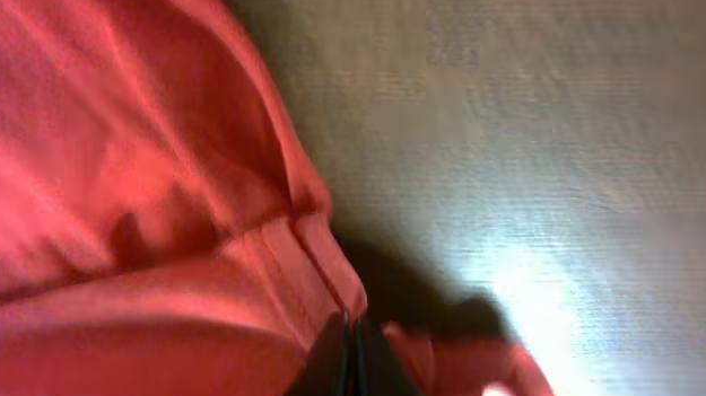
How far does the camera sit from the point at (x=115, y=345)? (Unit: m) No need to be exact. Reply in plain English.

The point at (x=115, y=345) appears at a camera distance of 0.13 m.

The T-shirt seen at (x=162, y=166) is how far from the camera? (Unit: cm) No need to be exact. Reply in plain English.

The estimated depth of the T-shirt seen at (x=162, y=166) from the camera is 12 cm.

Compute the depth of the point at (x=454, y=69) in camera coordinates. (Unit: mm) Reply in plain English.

The point at (x=454, y=69) lies at roughly 111 mm from the camera.

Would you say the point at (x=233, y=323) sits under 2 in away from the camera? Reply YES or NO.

NO

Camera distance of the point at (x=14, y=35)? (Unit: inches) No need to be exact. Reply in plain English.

Seen from the camera, the point at (x=14, y=35) lies at a depth of 4 in.

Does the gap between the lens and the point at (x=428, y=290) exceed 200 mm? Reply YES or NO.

NO

